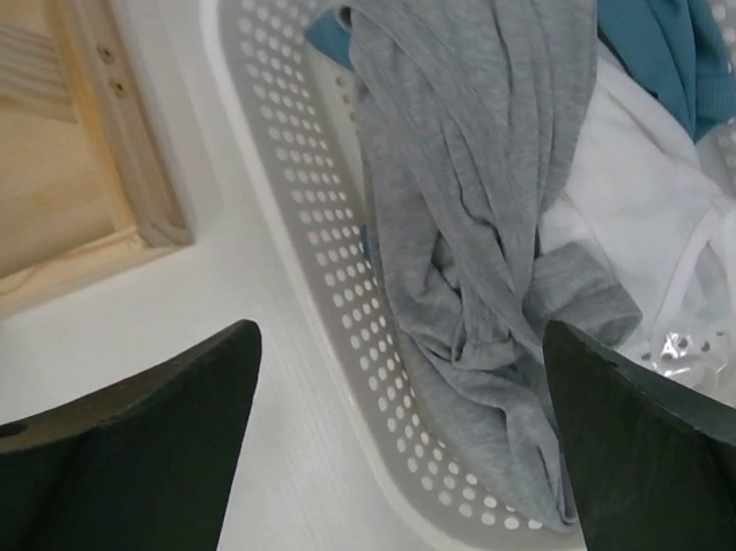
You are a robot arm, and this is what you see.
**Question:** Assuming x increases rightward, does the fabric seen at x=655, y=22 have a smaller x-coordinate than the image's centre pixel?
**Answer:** no

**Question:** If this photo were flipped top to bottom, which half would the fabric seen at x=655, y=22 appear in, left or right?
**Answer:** right

